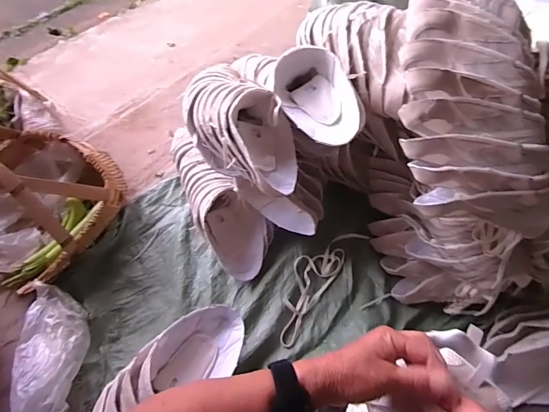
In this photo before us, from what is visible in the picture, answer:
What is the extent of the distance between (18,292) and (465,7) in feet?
3.772

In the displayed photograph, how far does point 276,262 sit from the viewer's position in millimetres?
970

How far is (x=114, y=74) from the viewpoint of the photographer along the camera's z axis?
5.507 feet

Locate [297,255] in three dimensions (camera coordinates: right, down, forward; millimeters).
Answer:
(59, 125, 970)

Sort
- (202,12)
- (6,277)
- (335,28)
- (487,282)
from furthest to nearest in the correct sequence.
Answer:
1. (202,12)
2. (6,277)
3. (335,28)
4. (487,282)

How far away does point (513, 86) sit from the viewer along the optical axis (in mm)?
565

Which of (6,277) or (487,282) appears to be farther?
(6,277)

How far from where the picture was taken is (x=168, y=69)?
1633mm

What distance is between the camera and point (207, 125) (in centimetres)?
78.6

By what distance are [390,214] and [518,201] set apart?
39.8 centimetres

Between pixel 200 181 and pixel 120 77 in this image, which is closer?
pixel 200 181

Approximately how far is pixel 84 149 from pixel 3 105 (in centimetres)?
33.5

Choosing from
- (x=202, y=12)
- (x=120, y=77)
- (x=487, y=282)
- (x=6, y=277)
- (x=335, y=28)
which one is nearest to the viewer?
(x=487, y=282)

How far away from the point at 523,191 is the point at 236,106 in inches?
20.35

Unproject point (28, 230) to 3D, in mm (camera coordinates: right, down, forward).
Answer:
(-650, 62, 1031)

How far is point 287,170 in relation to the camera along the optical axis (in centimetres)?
77.1

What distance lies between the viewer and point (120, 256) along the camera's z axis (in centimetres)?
108.1

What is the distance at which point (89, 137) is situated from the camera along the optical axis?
4.533 feet

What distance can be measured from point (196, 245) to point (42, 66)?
141.0cm

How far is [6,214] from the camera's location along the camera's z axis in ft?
3.557

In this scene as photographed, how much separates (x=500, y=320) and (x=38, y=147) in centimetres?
127.9

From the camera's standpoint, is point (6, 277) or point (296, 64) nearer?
point (296, 64)

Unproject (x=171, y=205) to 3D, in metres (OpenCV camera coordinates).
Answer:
(-0.298, -0.002, 1.111)
